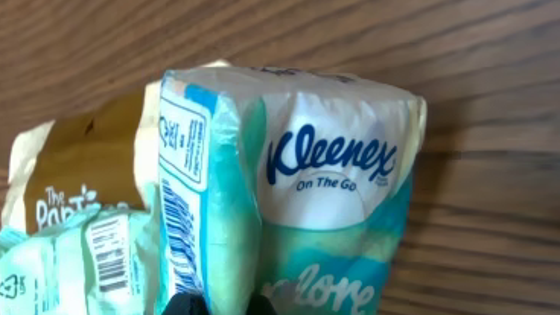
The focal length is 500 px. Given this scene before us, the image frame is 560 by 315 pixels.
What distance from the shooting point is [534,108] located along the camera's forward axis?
12.1 centimetres

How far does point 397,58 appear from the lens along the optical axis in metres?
0.14

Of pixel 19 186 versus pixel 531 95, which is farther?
pixel 19 186

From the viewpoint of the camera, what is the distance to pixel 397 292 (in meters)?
0.14

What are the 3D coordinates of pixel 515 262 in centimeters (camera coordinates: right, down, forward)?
(5.5, 2.5, 12.6)

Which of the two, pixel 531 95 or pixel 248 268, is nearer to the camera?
pixel 248 268

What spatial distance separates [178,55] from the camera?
0.18 m

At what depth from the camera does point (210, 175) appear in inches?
2.87

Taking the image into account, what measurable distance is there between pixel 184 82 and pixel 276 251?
35mm

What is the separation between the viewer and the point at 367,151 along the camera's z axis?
0.293ft

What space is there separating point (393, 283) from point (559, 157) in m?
0.05

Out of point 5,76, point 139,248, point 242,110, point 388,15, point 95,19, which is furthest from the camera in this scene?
point 5,76

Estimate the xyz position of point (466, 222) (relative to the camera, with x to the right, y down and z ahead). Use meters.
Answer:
(0.046, 0.016, 0.132)

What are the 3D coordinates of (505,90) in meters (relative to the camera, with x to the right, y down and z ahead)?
(0.053, -0.016, 0.124)

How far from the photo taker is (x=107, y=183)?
188 mm

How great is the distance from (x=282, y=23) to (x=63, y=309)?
0.399 ft

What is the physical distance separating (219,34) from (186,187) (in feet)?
0.34

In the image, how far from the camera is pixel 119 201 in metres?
0.19

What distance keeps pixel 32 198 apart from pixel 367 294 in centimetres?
16.3

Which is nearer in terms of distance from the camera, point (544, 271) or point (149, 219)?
point (544, 271)

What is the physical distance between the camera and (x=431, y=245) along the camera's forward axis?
5.40 inches

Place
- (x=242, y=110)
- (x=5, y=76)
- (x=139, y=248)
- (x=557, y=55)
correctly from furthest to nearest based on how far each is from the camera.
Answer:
(x=5, y=76), (x=139, y=248), (x=557, y=55), (x=242, y=110)

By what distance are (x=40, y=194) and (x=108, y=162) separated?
4.4 centimetres
